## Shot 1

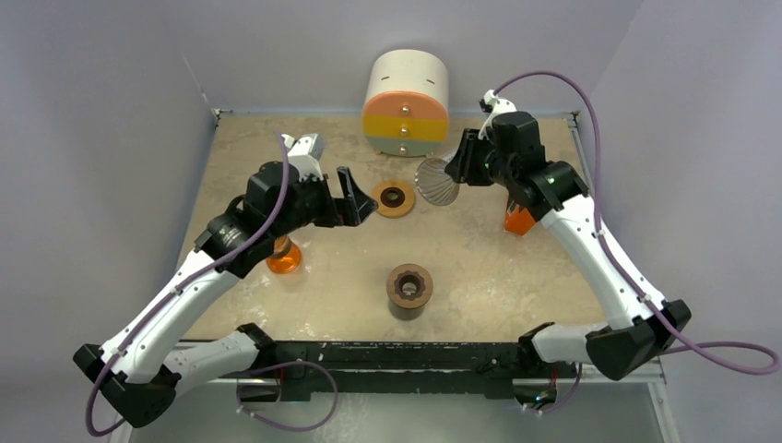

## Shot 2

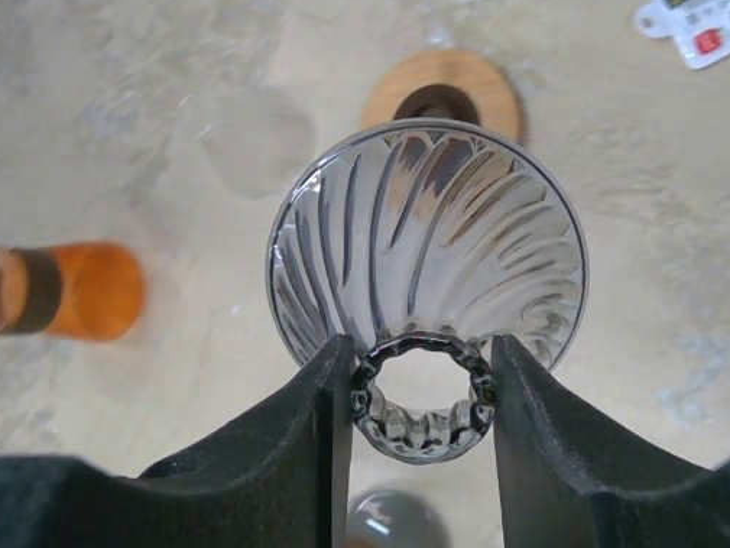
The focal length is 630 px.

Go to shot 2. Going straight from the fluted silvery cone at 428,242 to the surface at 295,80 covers 36.3 centimetres.
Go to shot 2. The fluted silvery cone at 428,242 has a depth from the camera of 18.8 centimetres.
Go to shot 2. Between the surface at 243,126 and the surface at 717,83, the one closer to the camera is the surface at 717,83.
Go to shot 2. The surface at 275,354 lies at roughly 50.6 centimetres from the camera.
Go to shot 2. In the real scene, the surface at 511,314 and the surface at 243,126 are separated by 39.2 centimetres, point to point.
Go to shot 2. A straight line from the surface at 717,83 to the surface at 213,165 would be 38.7 centimetres long.
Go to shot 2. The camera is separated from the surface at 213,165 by 54.2 centimetres.
